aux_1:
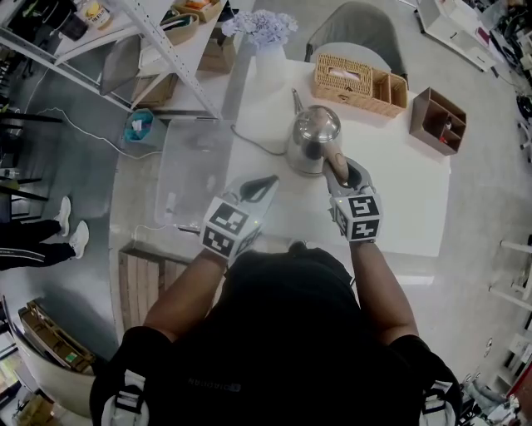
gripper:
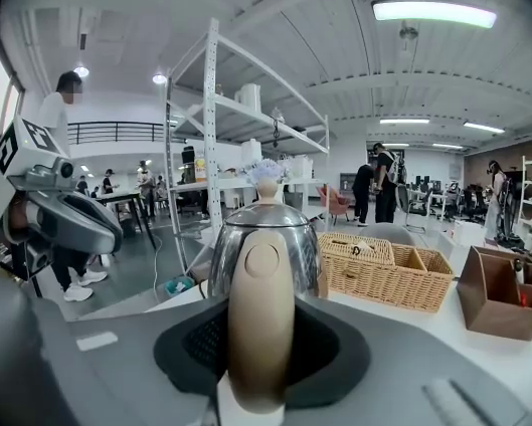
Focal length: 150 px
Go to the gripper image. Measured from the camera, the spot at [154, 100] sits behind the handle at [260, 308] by 362 centimetres.
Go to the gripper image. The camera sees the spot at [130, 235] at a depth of 224 centimetres.
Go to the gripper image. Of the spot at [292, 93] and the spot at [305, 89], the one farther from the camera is the spot at [305, 89].
